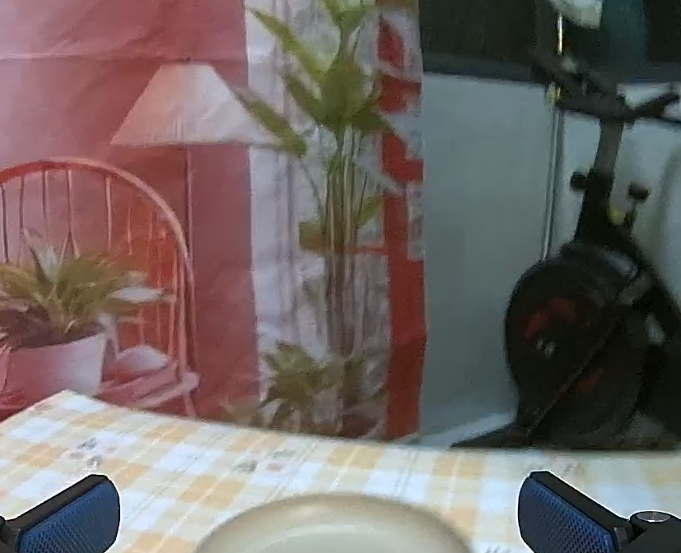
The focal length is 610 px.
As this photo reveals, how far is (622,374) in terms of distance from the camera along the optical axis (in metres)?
1.313

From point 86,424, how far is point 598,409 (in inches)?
46.88

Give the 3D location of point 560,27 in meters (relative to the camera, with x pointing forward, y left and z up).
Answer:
(1.741, -0.691, 0.795)

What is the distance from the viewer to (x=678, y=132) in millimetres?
1398

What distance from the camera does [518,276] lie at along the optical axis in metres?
1.761

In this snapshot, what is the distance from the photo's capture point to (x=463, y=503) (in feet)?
1.642

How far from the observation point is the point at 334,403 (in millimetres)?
1116

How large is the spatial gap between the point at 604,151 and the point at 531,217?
454mm

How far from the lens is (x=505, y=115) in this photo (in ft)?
5.482

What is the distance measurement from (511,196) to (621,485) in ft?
4.269

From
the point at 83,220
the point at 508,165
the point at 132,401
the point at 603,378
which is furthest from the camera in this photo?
the point at 508,165

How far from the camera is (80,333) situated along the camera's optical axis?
80.6cm

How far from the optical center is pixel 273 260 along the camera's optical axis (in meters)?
1.005

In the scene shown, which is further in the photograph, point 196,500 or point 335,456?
point 335,456

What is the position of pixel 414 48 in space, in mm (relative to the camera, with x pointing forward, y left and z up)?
(1130, -144, 444)

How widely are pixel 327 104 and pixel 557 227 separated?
101.2 centimetres

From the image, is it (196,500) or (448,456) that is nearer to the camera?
(196,500)

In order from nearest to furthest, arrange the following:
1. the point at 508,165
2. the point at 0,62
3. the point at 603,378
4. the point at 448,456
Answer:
the point at 448,456 → the point at 0,62 → the point at 603,378 → the point at 508,165

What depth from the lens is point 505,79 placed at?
1694mm

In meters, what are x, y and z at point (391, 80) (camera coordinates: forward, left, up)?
(1.107, -0.096, 0.368)

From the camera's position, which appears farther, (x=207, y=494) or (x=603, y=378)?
(x=603, y=378)

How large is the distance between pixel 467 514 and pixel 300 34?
795 millimetres

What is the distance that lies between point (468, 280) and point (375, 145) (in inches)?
27.36
